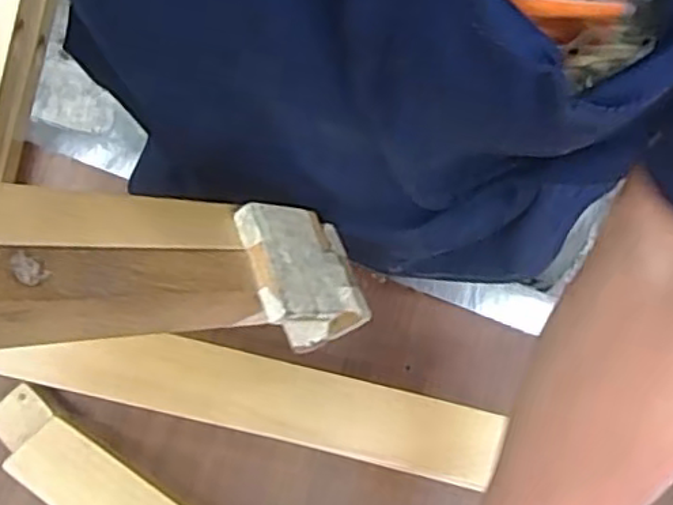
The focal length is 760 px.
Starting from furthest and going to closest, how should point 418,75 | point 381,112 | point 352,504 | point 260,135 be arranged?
point 352,504, point 260,135, point 381,112, point 418,75

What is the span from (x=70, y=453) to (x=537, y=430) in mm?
299

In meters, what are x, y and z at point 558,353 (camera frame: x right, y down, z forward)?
(0.092, 0.042, 0.327)

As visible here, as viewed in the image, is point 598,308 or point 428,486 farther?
point 428,486

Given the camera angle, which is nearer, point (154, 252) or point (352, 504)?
point (154, 252)

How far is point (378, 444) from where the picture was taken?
50.3cm

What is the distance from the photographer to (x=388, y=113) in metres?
0.304

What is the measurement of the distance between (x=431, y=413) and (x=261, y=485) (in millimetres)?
130

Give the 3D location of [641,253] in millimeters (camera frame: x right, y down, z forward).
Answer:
(114, 1, 299)

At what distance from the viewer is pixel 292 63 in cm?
30.6

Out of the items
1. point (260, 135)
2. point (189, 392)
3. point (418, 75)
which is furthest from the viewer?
point (189, 392)

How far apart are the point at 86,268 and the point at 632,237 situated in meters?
0.210

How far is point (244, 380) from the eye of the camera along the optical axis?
497 millimetres

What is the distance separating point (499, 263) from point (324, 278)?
0.513 ft

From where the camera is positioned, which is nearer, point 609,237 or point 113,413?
point 609,237

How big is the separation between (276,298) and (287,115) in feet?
0.280

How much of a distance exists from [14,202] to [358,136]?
0.145m

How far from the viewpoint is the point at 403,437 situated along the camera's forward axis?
50.4 cm

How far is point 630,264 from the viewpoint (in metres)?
0.302

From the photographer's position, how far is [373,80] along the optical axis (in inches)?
11.28

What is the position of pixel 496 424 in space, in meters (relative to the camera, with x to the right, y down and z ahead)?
(0.102, 0.110, 0.498)

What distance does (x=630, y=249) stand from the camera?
0.303 metres

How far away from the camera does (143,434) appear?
532 mm
